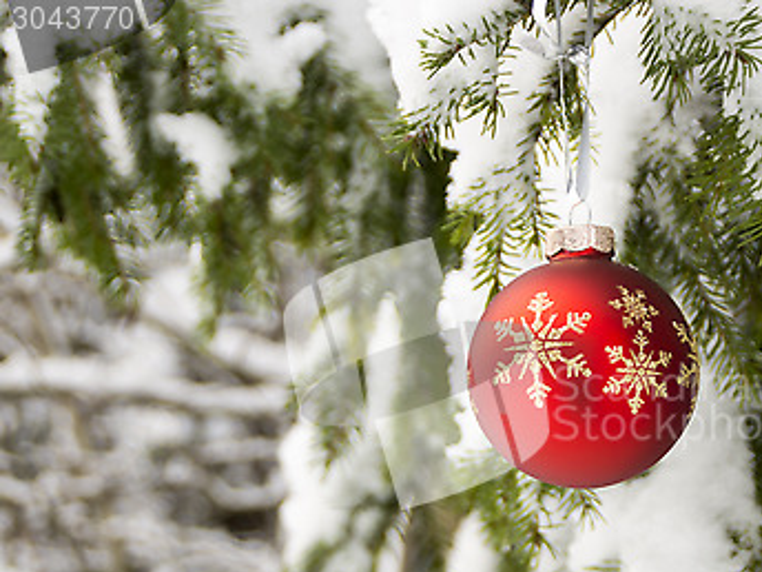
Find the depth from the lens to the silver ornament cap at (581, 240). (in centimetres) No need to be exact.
About 46 centimetres.

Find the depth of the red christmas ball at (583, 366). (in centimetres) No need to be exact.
About 43 centimetres.

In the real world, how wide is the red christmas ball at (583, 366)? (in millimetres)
Something like 70 millimetres.

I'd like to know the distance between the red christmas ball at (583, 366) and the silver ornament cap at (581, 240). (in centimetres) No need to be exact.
It comes to 5 centimetres.

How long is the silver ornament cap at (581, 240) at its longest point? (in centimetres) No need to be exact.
Maybe 2 centimetres.

